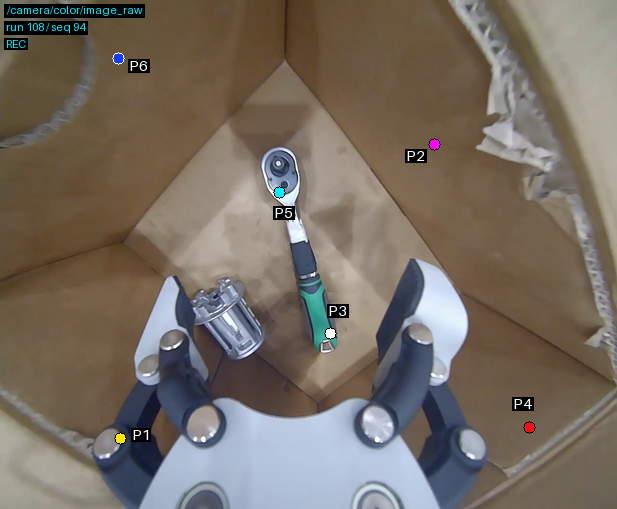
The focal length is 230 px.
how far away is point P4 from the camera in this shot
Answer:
Maybe 14.2 cm.
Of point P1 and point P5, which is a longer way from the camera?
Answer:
It would be point P5.
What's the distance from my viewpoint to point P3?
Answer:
Estimated at 23.9 cm.
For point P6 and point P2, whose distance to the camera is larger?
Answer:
Point P2 is deeper.
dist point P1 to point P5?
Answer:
My estimate is 17.4 cm.
